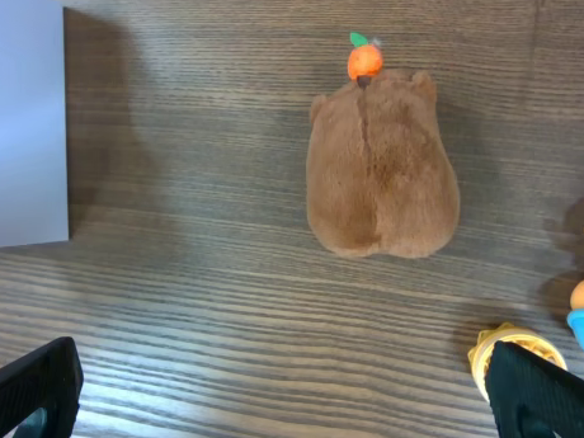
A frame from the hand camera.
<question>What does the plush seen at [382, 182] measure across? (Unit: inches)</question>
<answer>~2.9 inches</answer>
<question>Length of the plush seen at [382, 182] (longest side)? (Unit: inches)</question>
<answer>~4.1 inches</answer>
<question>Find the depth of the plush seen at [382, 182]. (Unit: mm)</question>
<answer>~198 millimetres</answer>
